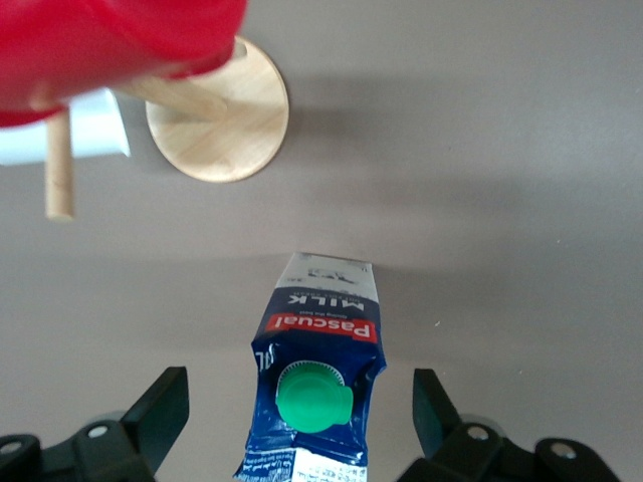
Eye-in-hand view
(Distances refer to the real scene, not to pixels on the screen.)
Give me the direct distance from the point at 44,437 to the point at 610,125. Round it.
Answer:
0.65 meters.
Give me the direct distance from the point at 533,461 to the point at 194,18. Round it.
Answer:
0.13 meters.
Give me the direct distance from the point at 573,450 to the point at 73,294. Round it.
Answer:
0.43 meters.
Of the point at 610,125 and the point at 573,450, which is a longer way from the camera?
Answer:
The point at 610,125.
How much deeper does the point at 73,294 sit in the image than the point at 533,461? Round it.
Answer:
0.29 meters.
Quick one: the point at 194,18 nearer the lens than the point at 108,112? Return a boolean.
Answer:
True
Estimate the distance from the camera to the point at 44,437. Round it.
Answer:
0.43 meters.
